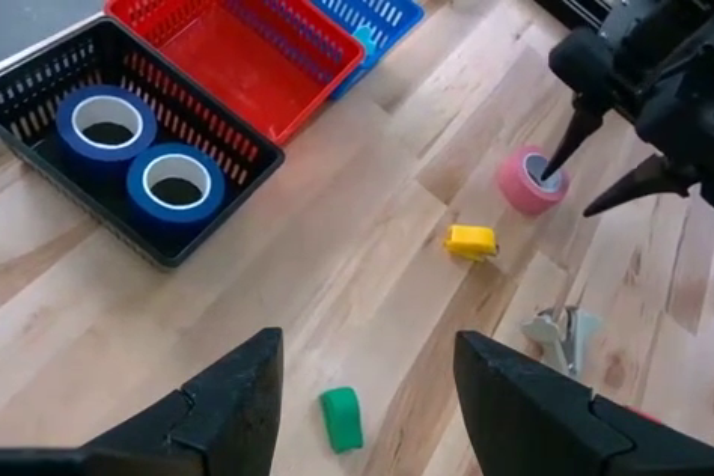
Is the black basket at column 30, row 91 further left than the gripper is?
Yes.

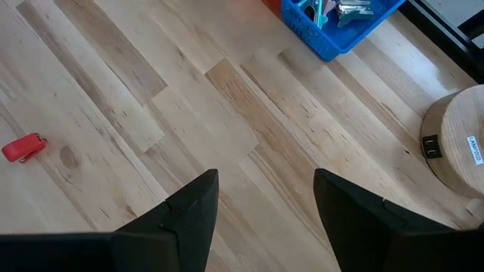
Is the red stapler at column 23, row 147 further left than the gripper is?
Yes.

